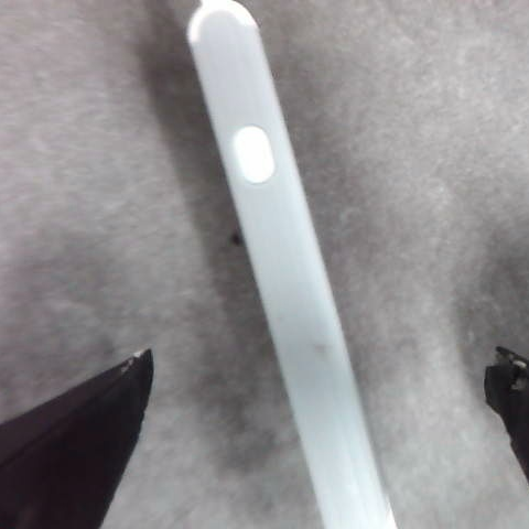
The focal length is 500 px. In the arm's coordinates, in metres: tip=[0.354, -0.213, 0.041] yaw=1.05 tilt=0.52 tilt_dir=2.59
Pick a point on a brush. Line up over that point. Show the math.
Brush: at (281, 277)
Going straight down, the gripper lands at: (325, 378)
Offset right in the picture: about -0.014 m
Offset up in the picture: about 0.030 m
Picture right, in the arm's axes = (cos(yaw), sin(yaw)) = (cos(1.05), sin(1.05)) = (0.498, 0.867)
Picture up, in the arm's axes = (-sin(yaw), cos(yaw)) = (-0.867, 0.498)
Move = offset right * picture right + offset up * picture up = -0.014 * (0.498, 0.867) + 0.030 * (-0.867, 0.498) = (-0.033, 0.003) m
Goal = tip + move = (0.354, -0.213) + (-0.033, 0.003) = (0.321, -0.210) m
Length of the move = sqrt((-0.033)^2 + 0.003^2) = 0.033 m
Already lined up (within 0.02 m)? 0.033 >= 0.02, so no
